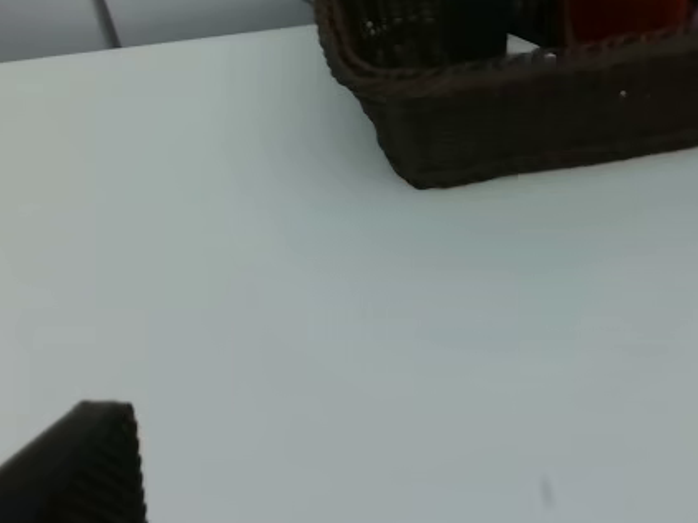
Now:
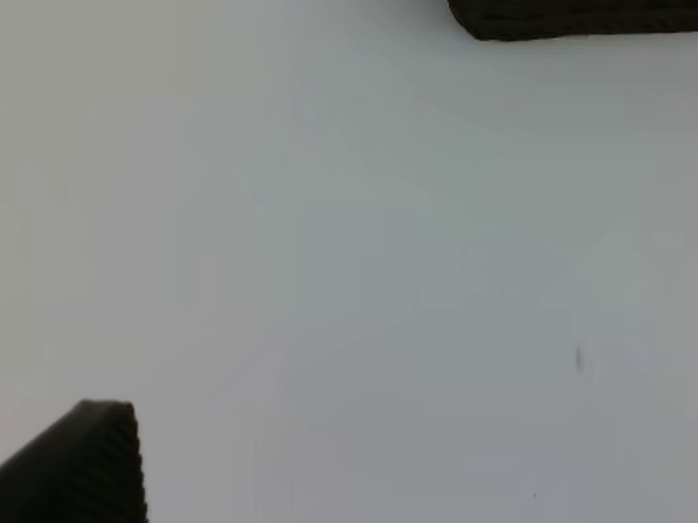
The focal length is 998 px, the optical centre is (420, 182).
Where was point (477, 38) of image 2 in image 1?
[417, 188]
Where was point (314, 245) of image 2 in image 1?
[284, 406]
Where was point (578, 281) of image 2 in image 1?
[535, 412]
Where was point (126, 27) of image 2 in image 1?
[85, 214]
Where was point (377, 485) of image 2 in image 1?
out of view
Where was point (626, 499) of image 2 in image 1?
out of view
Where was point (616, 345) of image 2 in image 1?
[577, 470]
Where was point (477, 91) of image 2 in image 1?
[421, 239]
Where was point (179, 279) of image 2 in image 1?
[158, 457]
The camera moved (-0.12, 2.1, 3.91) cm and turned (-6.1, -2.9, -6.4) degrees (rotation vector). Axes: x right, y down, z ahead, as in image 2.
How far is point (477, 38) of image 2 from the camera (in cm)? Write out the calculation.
Match in image 1: (417, 188)
Lens distortion: small
With the camera's turn undone = (417, 188) rotated by (6.1, 2.9, 6.4) degrees = (473, 84)
Disparity in y = 84 − 38 = 46 px
Pixels from centre = 84 − 182 = -98 px
Depth = (focal length × move down − pixels from centre × move ahead) ÷ disparity = (998 × 2.1 − (-98) × 3.91) ÷ 46 = (2095.8 − (-383.18)) ÷ 46 = 2478.98 ÷ 46 = 53.9 cm
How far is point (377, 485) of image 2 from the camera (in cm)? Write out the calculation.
Match in image 1: out of view, so can't triangulate
Depth ≈ 38.6 cm
